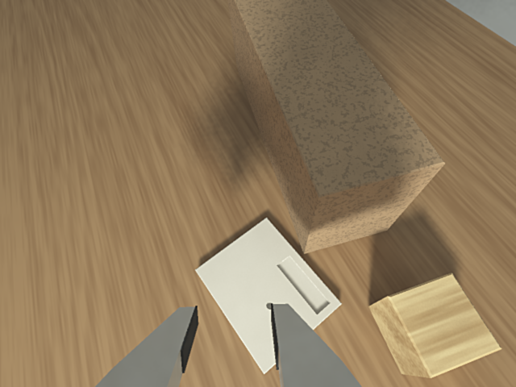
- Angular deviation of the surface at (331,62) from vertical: 90 degrees
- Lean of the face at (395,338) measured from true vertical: 0 degrees
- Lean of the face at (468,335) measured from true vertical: 90 degrees
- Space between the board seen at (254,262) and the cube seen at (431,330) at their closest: 2cm
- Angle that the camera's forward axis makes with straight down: 29 degrees
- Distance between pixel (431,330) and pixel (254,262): 12cm
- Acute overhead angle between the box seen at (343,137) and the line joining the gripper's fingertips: 77 degrees
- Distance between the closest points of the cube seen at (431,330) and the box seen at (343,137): 5cm
